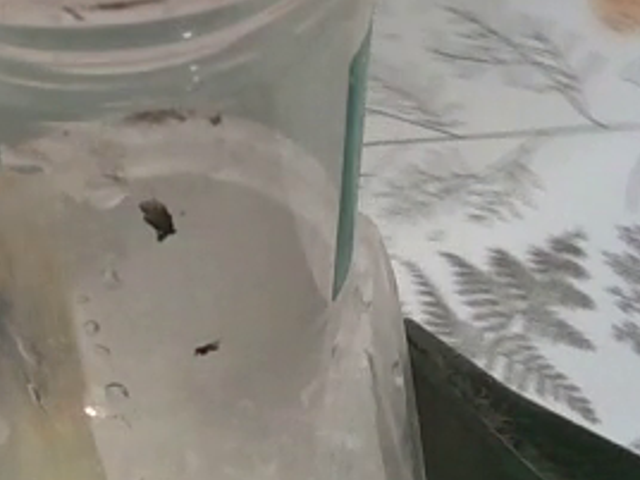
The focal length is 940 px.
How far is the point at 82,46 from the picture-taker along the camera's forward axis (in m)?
0.080

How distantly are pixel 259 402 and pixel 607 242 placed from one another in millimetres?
177

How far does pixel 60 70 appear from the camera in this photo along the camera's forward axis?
81mm

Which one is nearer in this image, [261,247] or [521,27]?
[261,247]

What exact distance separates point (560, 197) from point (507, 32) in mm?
46

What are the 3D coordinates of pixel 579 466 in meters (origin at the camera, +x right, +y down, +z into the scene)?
(0.023, 0.021, 0.090)

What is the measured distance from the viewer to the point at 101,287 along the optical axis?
0.094 meters

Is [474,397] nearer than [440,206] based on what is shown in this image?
Yes

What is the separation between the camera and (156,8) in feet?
0.260

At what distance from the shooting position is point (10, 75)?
8.2 centimetres

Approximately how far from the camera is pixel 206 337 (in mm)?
97

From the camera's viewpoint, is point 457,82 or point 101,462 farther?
point 457,82

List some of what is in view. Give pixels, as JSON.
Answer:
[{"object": "clear bottle", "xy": [108, 1]}]

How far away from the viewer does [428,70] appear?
268 mm

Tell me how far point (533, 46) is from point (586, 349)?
0.083 meters

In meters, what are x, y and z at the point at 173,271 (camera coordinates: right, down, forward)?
(-0.015, 0.003, 0.094)

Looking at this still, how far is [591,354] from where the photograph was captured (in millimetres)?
267

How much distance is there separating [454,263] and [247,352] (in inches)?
7.38
